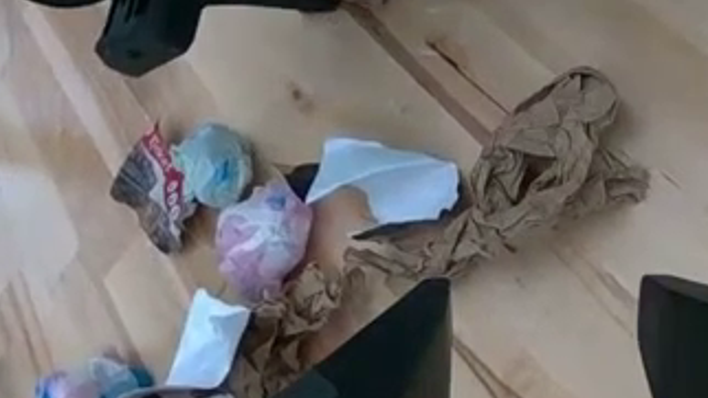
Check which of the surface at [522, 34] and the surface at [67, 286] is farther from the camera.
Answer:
the surface at [67, 286]
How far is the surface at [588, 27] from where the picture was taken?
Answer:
288mm
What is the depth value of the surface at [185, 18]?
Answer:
302mm
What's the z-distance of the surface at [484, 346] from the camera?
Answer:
294mm
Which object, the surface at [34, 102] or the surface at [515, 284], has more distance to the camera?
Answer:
the surface at [34, 102]
